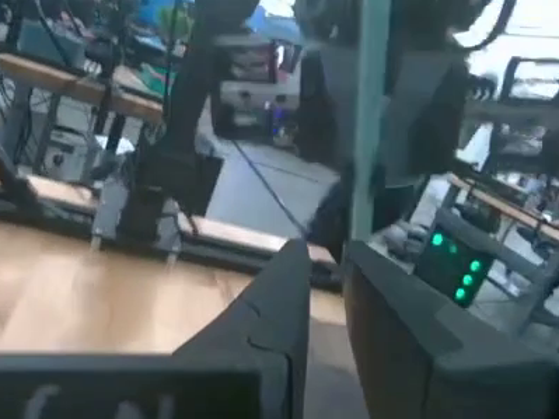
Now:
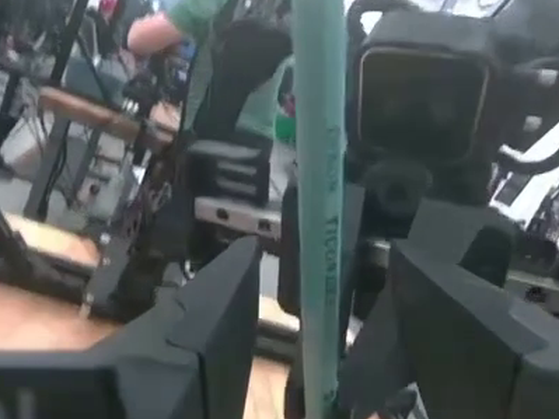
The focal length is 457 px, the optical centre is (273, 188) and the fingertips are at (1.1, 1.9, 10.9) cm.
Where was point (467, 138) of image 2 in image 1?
[431, 8]
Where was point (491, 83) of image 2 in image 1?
out of view
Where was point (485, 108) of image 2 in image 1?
out of view
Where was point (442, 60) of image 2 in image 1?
out of view
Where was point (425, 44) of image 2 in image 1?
out of view
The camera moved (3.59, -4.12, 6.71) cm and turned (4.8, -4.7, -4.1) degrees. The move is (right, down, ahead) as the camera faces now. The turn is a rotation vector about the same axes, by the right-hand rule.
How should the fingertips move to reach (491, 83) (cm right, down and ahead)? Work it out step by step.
Same point in image 1: out of view, so can't triangulate
Depth by eye: about 15.9 cm
Right of the camera = (x - centre x) * depth / focal length = (491 - 273) * 15.9 / 457 = 7.6 cm
Down from the camera = (y - centre y) * depth / focal length = (83 - 188) * 15.9 / 457 = -3.7 cm
Offset = (right, down, depth) - fingertips = (7.6, -3.7, 15.9) - (1.1, 1.9, 10.9) = (6.5, -5.6, 5.0) cm
Would closing now pinch that exact spot? no
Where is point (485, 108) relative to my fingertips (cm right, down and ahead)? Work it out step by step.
Same point in image 1: out of view, so can't triangulate
Depth by eye: about 16.4 cm
Right of the camera = (x - centre x) * depth / focal length = (485 - 273) * 16.4 / 457 = 7.6 cm
Down from the camera = (y - centre y) * depth / focal length = (108 - 188) * 16.4 / 457 = -2.9 cm
Offset = (right, down, depth) - fingertips = (7.6, -2.9, 16.4) - (1.1, 1.9, 10.9) = (6.5, -4.8, 5.5) cm
Would closing now pinch that exact spot? no
